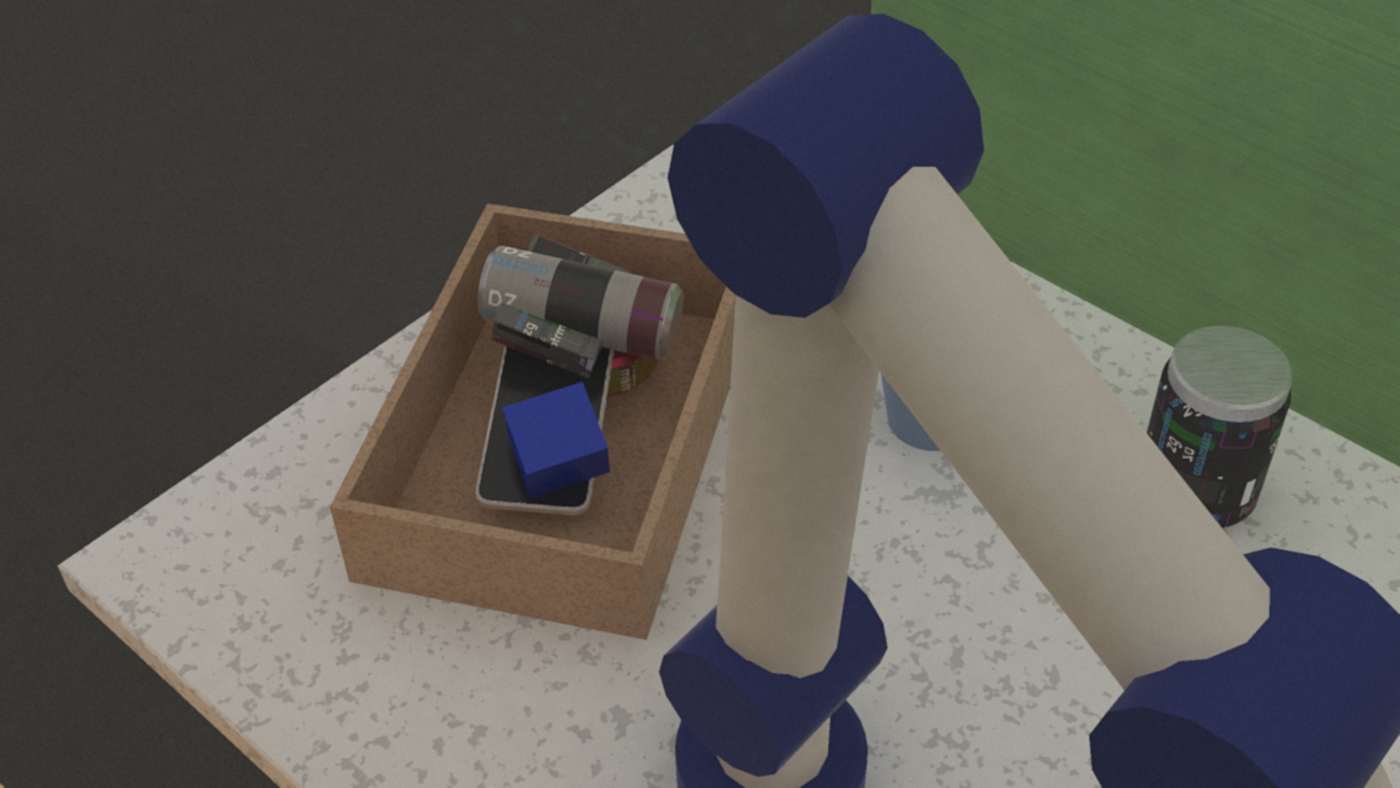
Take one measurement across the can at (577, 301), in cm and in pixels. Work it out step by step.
Real span ≈ 13.8 cm
Edge pixels: (480, 280), (678, 324)
Span in pixels = √((678 - 480)² + (324 - 280)²) = 203 px
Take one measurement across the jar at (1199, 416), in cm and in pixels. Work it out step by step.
Real span ≈ 7.8 cm
Edge pixels: (1154, 402), (1276, 442)
Span in pixels = √((1276 - 1154)² + (442 - 402)²) = 128 px
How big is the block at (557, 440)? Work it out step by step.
Real span ≈ 6.1 cm
Edge pixels: (542, 395), (572, 484)
Span in pixels = √((572 - 542)² + (484 - 395)²) = 94 px
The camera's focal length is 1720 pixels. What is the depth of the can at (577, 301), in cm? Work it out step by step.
Depth = focal length × real span / span in pixels = 1720 × 13.8 / 203 = 116.9 cm
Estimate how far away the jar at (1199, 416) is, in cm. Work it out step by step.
Depth = focal length × real span / span in pixels = 1720 × 7.8 / 128 = 104.8 cm
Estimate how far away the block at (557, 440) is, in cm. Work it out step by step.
Depth = focal length × real span / span in pixels = 1720 × 6.1 / 94 = 111.6 cm
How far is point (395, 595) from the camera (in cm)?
110.5
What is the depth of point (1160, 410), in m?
1.094
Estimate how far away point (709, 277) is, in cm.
124.8
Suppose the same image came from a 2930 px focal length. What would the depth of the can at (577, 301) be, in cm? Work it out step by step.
Depth = focal length × real span / span in pixels = 2930 × 13.8 / 203 = 199.2 cm
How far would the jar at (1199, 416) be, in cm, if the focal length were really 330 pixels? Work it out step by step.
Depth = focal length × real span / span in pixels = 330 × 7.8 / 128 = 20.1 cm
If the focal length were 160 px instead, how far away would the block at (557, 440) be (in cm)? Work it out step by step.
Depth = focal length × real span / span in pixels = 160 × 6.1 / 94 = 10.4 cm
